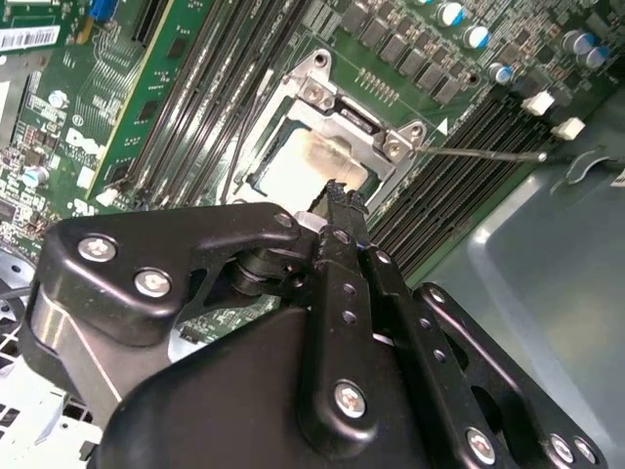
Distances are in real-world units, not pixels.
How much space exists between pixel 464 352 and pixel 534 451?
0.03 m

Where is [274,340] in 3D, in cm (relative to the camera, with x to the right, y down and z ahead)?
(-0.7, 2.1, 7.6)

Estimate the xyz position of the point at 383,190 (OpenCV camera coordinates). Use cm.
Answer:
(3.7, -2.2, 20.0)

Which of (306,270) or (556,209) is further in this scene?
(556,209)

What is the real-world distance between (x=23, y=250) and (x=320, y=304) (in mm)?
222

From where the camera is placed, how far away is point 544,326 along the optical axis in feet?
0.50

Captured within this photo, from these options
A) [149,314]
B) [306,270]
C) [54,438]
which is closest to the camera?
[149,314]

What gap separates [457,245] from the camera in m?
0.22

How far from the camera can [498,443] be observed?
0.07 m

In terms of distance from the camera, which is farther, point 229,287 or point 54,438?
point 54,438

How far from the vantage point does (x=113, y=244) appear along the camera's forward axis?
2.85 inches

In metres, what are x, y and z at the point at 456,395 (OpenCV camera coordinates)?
(0.028, 0.031, 0.074)

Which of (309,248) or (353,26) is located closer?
(309,248)

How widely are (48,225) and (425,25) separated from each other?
22.1cm

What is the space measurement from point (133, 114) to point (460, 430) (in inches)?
6.18

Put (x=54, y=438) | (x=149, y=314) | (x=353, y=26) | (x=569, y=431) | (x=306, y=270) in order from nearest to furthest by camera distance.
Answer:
(x=149, y=314) < (x=569, y=431) < (x=306, y=270) < (x=353, y=26) < (x=54, y=438)

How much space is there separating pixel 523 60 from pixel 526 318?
11.2cm

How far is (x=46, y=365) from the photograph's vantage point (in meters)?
0.07

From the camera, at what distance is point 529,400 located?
8.9 cm

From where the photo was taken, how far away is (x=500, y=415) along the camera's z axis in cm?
9.3

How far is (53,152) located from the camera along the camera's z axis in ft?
0.64

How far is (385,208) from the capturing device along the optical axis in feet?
0.68

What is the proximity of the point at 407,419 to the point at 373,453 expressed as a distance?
13 millimetres
